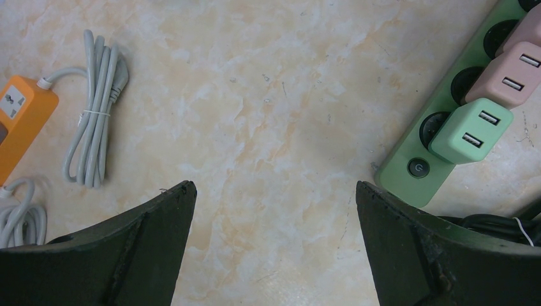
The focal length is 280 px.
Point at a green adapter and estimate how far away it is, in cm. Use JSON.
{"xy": [474, 127], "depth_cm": 18.0}
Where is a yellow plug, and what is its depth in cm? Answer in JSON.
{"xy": [29, 102], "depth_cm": 33.7}
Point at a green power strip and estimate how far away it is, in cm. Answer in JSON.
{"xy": [412, 174], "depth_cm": 23.1}
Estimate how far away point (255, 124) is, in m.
0.298
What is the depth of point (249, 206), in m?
0.293
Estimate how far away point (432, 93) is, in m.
0.259
